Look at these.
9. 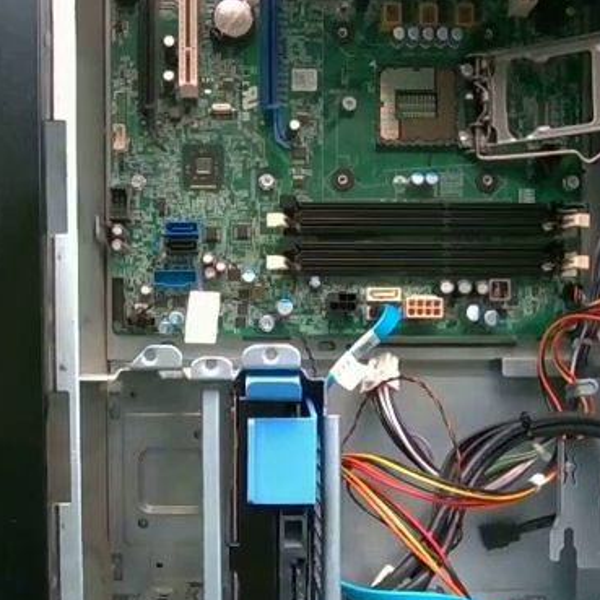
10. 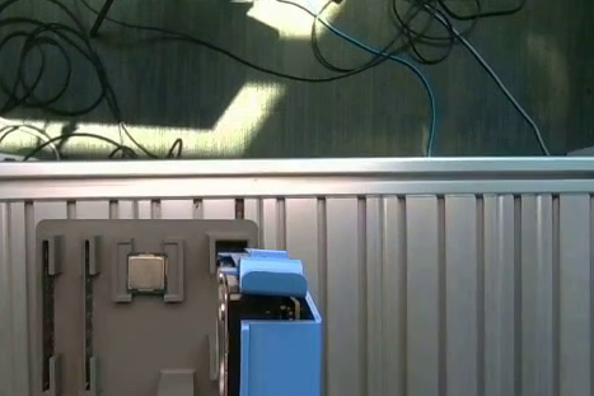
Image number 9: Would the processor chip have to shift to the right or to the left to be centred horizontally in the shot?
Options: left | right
left

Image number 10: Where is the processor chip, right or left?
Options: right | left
left

